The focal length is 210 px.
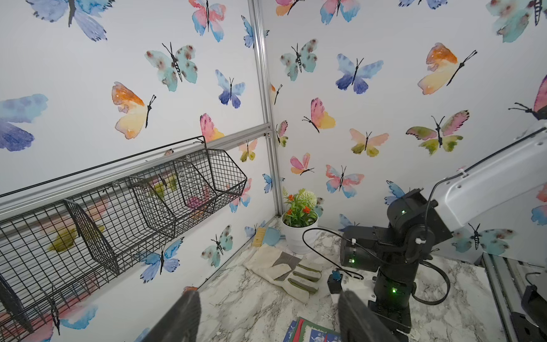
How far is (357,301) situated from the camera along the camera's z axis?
8.3 cm

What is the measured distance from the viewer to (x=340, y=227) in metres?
0.899

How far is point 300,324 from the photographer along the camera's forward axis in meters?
0.511

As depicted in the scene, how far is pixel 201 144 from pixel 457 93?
0.708 m

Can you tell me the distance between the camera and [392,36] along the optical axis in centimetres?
61.4

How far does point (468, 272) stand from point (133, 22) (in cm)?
104.7

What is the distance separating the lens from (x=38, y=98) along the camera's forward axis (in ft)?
1.141

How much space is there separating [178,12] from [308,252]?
768 millimetres

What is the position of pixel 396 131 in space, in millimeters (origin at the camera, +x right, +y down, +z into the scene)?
(387, -114, 682)

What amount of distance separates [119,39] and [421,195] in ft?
2.116

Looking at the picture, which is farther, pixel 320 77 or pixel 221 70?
pixel 320 77

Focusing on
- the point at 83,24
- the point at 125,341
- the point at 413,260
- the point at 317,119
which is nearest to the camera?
the point at 413,260

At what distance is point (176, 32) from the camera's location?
546 millimetres

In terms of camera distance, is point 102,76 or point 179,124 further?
point 179,124

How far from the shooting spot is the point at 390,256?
1.121ft

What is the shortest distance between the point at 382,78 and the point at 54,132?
0.801 m

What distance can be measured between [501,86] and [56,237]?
1.008m

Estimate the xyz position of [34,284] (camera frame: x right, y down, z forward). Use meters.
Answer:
(-0.410, 0.182, 0.337)

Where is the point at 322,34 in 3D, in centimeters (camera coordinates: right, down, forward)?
(15.7, -41.2, 70.5)

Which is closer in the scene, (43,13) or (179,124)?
(43,13)

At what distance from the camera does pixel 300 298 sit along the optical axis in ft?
1.881

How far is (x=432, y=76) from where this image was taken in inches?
23.49

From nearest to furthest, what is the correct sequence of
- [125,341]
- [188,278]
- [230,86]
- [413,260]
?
[413,260] < [125,341] < [188,278] < [230,86]
